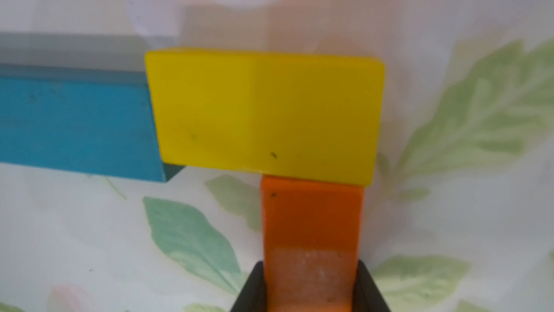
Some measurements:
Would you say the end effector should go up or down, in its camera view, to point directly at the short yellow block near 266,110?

Up.

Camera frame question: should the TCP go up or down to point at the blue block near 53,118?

Up.

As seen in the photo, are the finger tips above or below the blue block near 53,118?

Below.

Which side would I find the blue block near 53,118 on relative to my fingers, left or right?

Left.

